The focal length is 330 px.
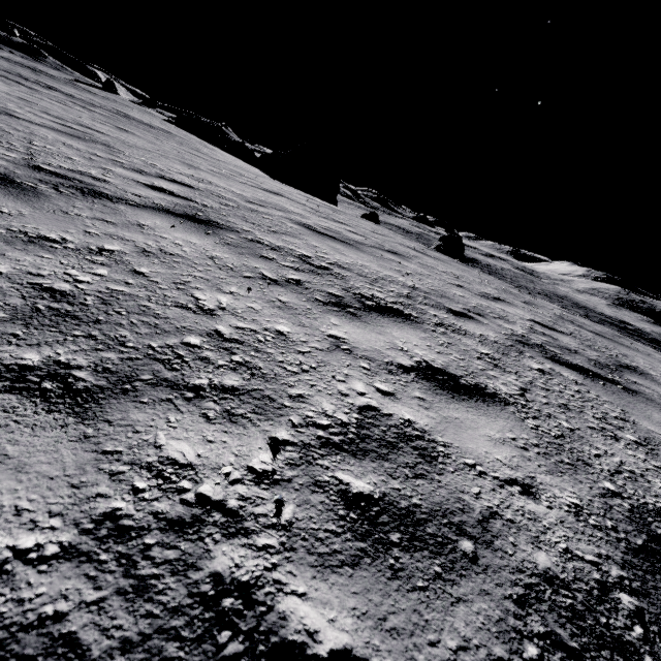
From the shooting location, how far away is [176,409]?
110cm

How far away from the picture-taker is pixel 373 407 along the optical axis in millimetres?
1521

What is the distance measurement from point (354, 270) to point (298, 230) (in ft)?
5.08

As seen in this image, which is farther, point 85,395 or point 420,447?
point 420,447

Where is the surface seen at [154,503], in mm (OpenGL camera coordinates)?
(-433, -426, -813)

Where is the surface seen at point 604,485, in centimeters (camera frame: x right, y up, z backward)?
(134, -76, -161)

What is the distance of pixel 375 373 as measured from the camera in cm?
182

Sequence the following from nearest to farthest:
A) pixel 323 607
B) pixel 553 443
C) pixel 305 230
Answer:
pixel 323 607 < pixel 553 443 < pixel 305 230

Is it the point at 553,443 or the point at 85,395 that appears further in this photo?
the point at 553,443

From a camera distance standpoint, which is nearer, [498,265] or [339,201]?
[498,265]

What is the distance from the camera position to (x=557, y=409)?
2.27 metres

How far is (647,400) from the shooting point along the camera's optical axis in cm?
330

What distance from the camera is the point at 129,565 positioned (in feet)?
2.25

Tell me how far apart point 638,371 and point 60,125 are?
33.7 ft

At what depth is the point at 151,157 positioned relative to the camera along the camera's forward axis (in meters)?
6.55

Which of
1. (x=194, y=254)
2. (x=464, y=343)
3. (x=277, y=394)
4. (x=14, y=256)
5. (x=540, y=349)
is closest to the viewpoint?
(x=277, y=394)

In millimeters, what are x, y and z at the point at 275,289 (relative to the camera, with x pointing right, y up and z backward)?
(-408, 301, -2438)

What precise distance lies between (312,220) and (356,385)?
5.63 meters

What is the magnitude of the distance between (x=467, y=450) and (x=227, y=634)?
116cm

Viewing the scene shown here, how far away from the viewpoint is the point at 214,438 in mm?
1053

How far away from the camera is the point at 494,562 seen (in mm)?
1007

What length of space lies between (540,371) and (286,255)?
264 cm

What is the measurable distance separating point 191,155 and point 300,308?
34.1ft
